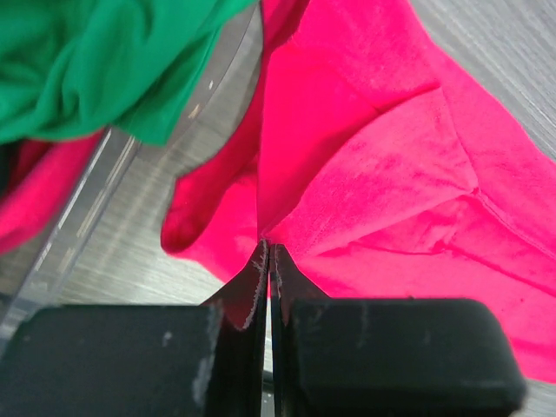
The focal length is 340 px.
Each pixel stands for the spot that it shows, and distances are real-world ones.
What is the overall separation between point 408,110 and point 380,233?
103mm

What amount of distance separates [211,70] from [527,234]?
35.1 centimetres

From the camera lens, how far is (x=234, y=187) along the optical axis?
242mm

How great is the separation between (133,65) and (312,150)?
6.44 inches

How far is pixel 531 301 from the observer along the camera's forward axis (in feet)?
1.264

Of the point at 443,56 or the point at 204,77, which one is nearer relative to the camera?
the point at 204,77

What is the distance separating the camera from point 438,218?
1.022ft

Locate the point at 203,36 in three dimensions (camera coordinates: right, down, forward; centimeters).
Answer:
(-2.7, -6.3, 12.3)

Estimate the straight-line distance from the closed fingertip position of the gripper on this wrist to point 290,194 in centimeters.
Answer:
10.9

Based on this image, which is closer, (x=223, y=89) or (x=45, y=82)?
(x=45, y=82)

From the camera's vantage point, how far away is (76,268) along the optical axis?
0.229 metres

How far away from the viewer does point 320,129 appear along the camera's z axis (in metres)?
0.254

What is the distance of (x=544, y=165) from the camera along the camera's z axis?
0.324 meters

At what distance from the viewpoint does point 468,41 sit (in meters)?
0.272

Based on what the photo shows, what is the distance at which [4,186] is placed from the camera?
0.151 m

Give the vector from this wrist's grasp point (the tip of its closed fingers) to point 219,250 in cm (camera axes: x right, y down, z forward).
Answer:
(-4.0, 1.1, 10.0)

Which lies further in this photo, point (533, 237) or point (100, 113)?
point (533, 237)

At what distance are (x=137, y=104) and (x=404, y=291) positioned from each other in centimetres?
29.1

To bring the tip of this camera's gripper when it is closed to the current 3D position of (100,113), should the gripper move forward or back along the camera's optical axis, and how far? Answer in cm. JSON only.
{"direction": "back", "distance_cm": 3.7}

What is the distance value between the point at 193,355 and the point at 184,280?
0.236 m

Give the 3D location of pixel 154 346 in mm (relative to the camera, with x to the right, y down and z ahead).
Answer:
(-12, 13, 31)

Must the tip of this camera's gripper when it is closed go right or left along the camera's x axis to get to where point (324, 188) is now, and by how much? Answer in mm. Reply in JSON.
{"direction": "right", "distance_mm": 38}

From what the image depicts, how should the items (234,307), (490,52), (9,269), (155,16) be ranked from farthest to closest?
1. (490,52)
2. (9,269)
3. (155,16)
4. (234,307)

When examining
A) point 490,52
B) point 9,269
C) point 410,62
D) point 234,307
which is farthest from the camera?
point 490,52

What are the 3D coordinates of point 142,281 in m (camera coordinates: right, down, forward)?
(-0.098, 0.051, 0.246)

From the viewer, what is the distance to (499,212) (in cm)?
33.3

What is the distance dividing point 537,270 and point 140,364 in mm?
459
